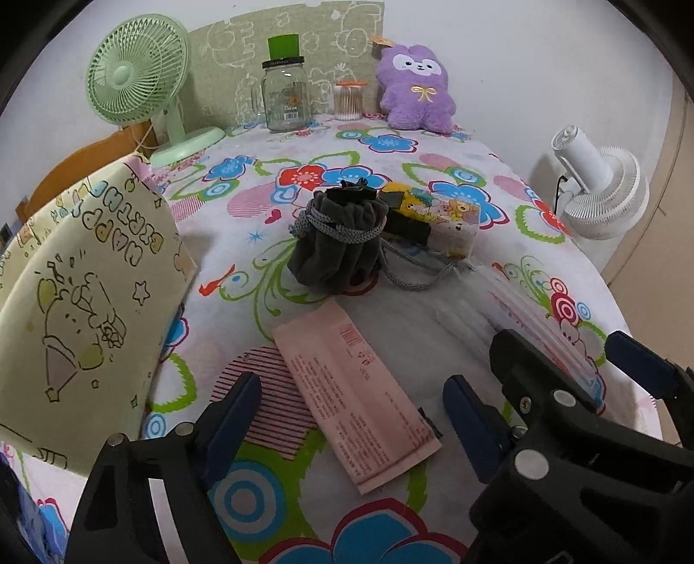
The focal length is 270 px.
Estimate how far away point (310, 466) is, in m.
0.097
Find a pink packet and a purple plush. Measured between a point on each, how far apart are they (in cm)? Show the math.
Pink packet: pixel (372, 425), depth: about 10.1 cm
Purple plush: pixel (415, 100), depth: about 34.0 cm
Gap across the image: about 40.0 cm
Depth gap = 34.0 - 10.1 = 23.9 cm
Straight-line distance = sqrt(gap across the image^2 + depth gap^2) = sqrt(40.0^2 + 23.9^2) = 46.6 cm
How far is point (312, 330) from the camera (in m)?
0.131
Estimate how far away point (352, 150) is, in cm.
30.2
